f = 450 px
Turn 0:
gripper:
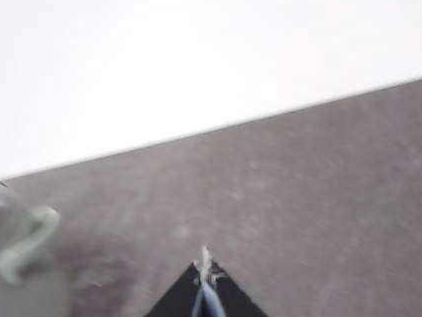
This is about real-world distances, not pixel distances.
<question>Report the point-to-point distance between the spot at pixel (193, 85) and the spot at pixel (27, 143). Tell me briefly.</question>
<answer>roughly 35.5 cm</answer>
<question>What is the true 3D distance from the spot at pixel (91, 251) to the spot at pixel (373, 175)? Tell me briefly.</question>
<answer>Close to 34.6 cm.</answer>
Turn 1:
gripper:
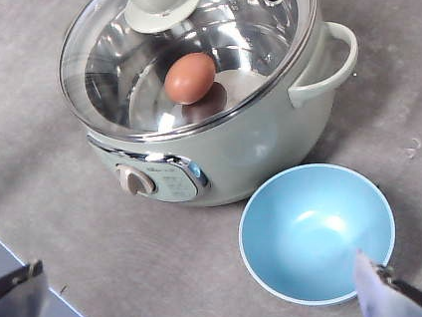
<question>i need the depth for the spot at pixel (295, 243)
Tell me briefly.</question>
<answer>Roughly 39.8 cm from the viewpoint.</answer>
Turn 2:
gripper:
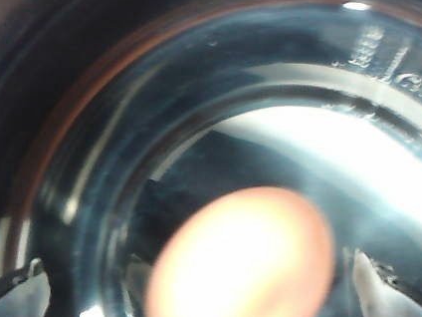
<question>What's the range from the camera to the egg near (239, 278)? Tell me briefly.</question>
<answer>It's roughly 10.5 cm from the lens.</answer>
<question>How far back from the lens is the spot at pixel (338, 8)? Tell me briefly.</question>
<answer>It's about 14.1 cm away.</answer>
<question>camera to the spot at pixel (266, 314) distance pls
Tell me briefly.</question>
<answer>Maybe 10.5 cm.</answer>
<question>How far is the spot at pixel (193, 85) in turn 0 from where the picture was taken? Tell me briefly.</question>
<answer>79.6 cm or so.</answer>
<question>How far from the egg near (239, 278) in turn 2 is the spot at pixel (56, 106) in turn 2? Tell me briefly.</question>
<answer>That's roughly 8.4 cm.</answer>
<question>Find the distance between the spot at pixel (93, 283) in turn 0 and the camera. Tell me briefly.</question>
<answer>I'd say 47.7 cm.</answer>
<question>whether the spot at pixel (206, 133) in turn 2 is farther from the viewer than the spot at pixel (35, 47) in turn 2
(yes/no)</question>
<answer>Yes.</answer>
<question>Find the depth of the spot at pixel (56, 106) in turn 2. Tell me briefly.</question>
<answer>14.7 cm from the camera.</answer>
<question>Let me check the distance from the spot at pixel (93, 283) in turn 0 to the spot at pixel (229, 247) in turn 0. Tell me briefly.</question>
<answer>15.3 cm or so.</answer>
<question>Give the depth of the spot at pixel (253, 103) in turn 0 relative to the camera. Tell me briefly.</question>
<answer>79.6 cm or so.</answer>
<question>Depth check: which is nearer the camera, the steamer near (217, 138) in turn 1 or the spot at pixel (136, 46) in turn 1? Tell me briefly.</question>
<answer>Going with the steamer near (217, 138) in turn 1.</answer>
